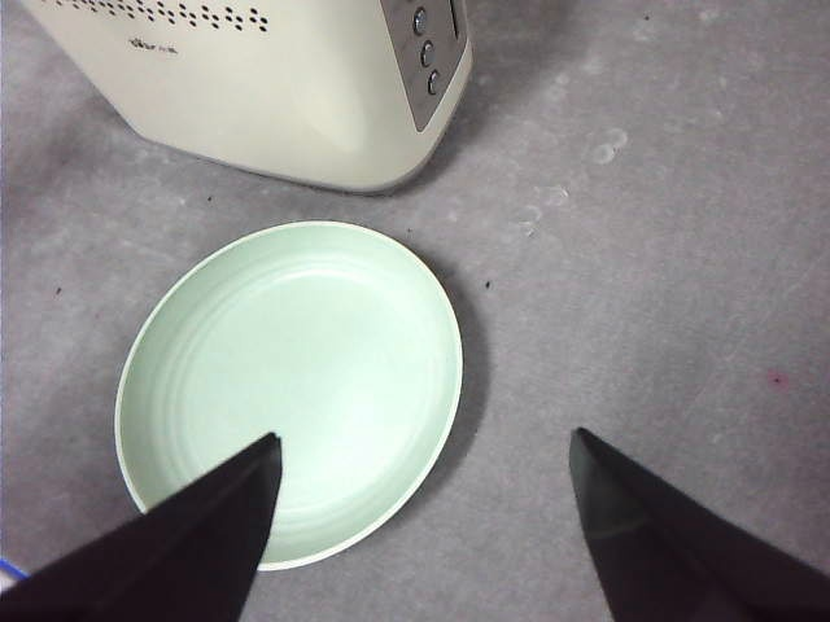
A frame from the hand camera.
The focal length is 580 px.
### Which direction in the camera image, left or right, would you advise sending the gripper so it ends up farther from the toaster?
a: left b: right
b: right

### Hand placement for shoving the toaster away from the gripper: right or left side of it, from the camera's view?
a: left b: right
b: right

